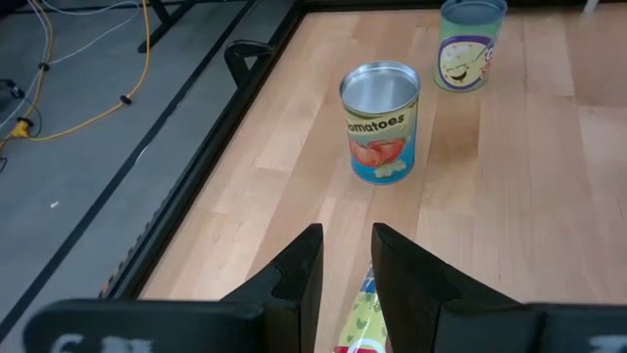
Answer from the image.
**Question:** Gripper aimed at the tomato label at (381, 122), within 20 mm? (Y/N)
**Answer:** N

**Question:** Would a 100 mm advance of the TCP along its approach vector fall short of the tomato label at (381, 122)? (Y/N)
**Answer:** Y

